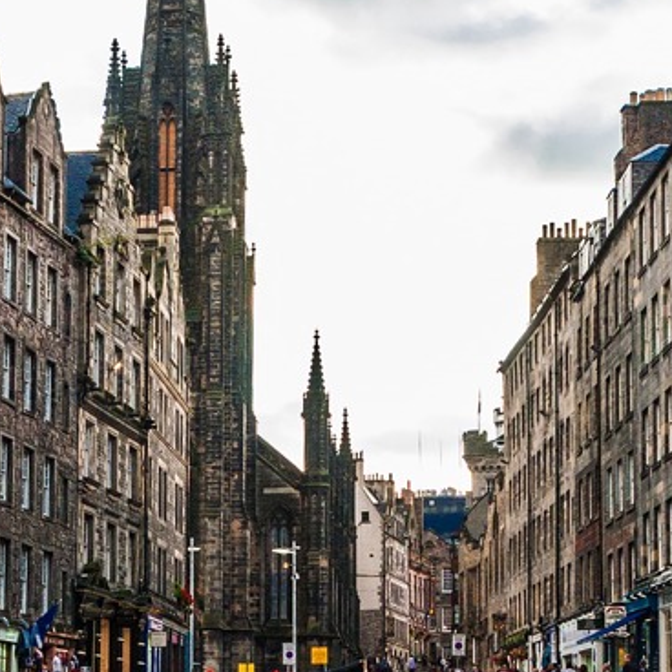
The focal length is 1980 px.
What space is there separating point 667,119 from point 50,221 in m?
23.4

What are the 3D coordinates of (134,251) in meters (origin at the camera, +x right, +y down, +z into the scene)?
(-7.12, -2.99, 70.10)

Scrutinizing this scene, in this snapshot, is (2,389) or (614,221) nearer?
(2,389)

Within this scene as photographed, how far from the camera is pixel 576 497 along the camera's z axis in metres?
75.0

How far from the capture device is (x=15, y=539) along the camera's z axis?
5472 cm

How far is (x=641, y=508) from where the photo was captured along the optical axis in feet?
194

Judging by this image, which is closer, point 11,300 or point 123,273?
point 11,300

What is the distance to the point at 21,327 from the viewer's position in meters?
56.1

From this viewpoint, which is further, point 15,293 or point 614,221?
point 614,221

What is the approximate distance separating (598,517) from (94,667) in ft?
60.1

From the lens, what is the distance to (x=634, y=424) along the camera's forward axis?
60.9 metres

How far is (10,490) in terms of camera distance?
54678 millimetres

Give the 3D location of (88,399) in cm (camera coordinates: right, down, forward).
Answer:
(-783, 199, 6282)

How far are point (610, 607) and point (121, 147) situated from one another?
26629 millimetres

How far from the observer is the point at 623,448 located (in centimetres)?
6358

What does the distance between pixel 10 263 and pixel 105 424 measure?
37.0 feet

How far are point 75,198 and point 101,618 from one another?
15.3 metres

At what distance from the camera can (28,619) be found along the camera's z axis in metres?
55.3

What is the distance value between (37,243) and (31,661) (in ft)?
40.7

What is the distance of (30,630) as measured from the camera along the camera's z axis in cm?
5321

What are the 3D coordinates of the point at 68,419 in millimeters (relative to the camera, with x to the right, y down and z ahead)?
(-8192, 2546, 60817)
